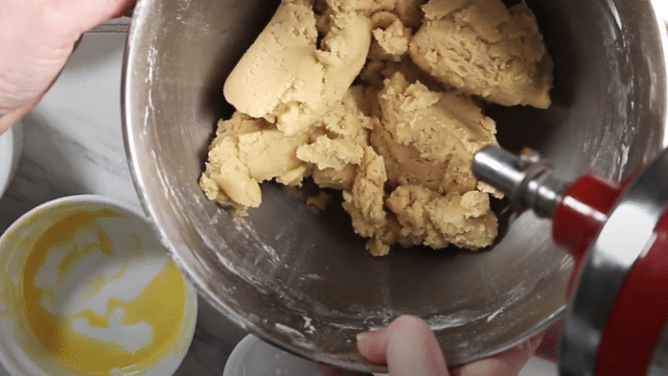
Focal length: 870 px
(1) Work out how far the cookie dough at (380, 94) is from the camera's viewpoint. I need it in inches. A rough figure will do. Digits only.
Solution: 16
